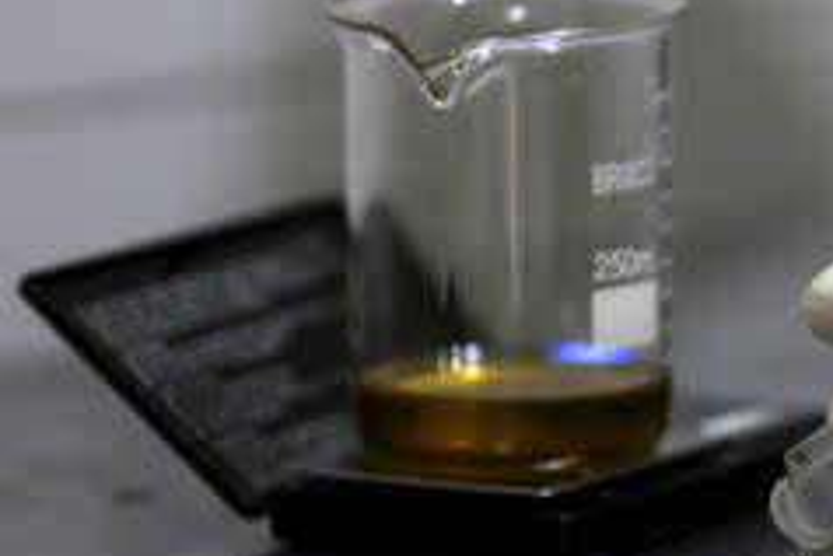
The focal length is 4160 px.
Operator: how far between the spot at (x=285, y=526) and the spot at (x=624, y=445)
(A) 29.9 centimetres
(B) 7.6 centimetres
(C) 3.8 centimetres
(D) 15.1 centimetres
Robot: (B) 7.6 centimetres
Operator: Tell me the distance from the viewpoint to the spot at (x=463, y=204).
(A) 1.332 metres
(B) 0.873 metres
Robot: (B) 0.873 metres
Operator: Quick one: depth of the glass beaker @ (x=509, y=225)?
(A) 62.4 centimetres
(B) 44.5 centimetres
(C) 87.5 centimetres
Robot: (C) 87.5 centimetres
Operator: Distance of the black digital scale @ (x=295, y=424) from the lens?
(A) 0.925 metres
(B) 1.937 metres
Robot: (A) 0.925 metres
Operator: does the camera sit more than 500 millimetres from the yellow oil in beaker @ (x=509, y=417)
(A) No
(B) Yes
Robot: (B) Yes
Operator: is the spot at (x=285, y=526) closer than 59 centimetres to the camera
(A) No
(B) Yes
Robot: (A) No
